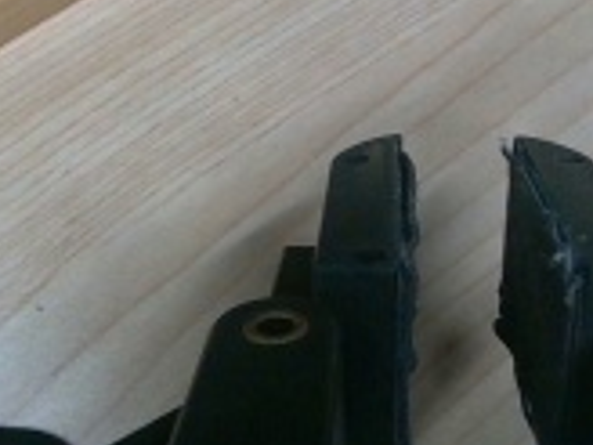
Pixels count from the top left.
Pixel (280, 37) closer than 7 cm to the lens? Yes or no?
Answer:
No.
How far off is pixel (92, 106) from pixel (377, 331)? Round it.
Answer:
9 cm.
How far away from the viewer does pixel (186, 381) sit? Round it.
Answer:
13 cm.
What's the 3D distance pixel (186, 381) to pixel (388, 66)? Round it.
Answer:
6 cm.
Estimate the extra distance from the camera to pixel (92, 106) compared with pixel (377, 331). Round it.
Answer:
7 cm.
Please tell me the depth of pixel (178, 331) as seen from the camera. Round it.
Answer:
13 cm.
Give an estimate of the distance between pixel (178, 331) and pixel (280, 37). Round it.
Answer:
6 cm.
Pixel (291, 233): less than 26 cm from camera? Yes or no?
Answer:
Yes.
